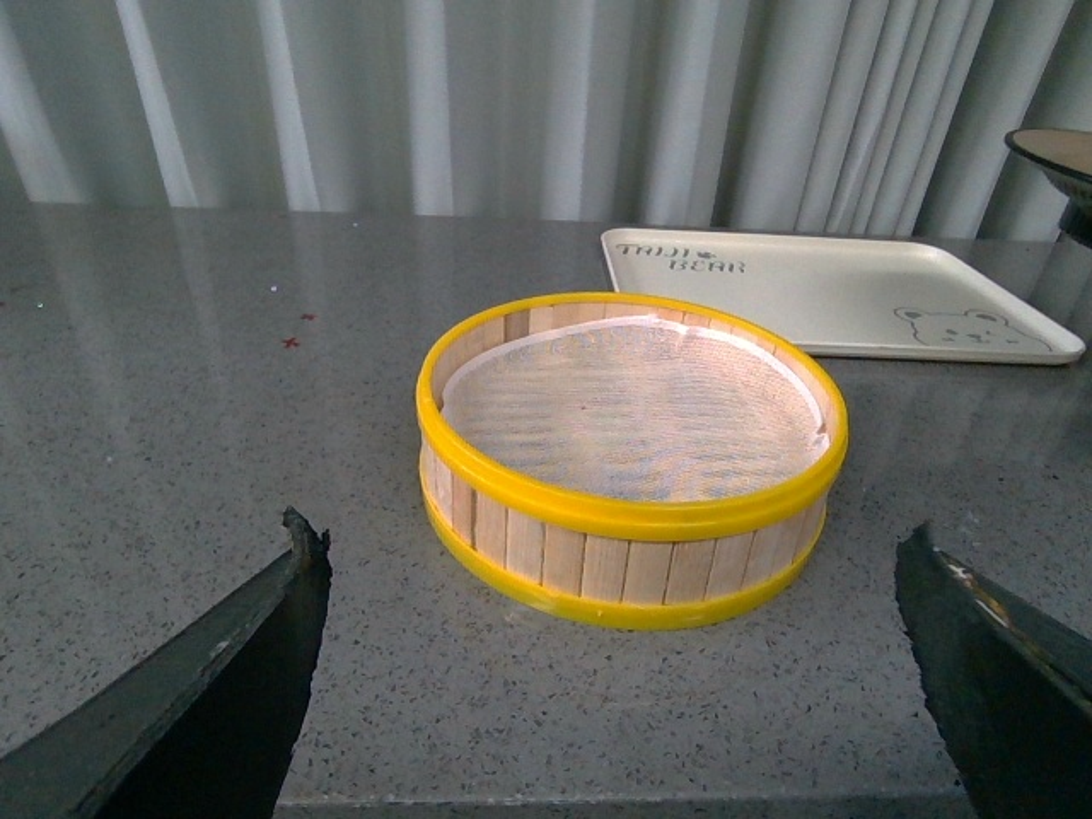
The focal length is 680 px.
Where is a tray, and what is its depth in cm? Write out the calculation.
Location: (835, 290)
Endpoints: (612, 286), (1031, 307)
Size in the image = √((1031 − 612)² + (307 − 286)²) = 420 px
Physical size ≈ 38.8 cm
Depth = focal length × physical size / size in the image = 680 × 38.8 / 420 = 62.8 cm
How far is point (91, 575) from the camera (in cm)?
30.4
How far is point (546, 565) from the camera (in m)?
0.287
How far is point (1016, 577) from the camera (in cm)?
33.3
